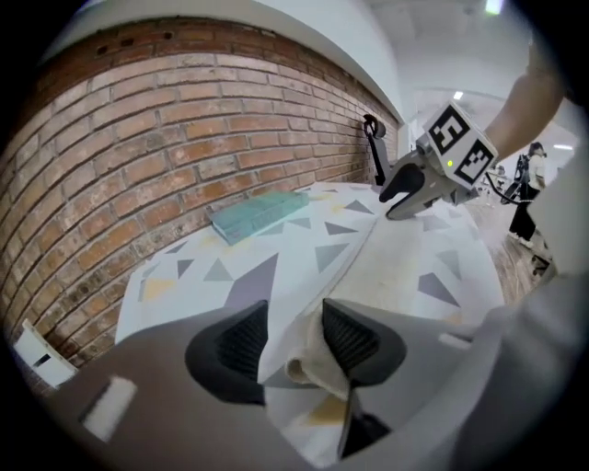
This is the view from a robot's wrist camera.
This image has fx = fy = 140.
* **front-most of the folded teal cloth seen at <259, 212>, the spot at <254, 145>:** The folded teal cloth seen at <259, 212>.
* **the spot at <192, 241> camera range:** 31.3cm.
* **the spot at <297, 266> z-depth:** 19.5cm.
* **d(the folded teal cloth seen at <259, 212>, the spot at <192, 241>):** 19.9cm.
* **deeper object, the spot at <204, 147> vs the spot at <256, 334>:** The spot at <204, 147>.
* **lens-to-spot at <373, 225> distance:** 25.2cm.
